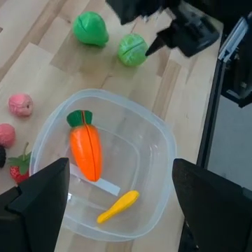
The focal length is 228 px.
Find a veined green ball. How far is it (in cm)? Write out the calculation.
Location: (133, 48)
Edge pixels: (130, 65), (135, 34)
Apparent size = √((135 - 130)² + (65 - 34)²) = 31 px
Physical size ≈ 5.3 cm
Distance from the camera = focal length × physical size / apparent size = 228 × 5.3 / 31 = 39.0 cm
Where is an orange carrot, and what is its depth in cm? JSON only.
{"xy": [86, 148], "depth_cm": 27.7}
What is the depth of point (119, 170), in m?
0.320
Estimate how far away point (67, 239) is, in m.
0.274
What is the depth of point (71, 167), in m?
0.303
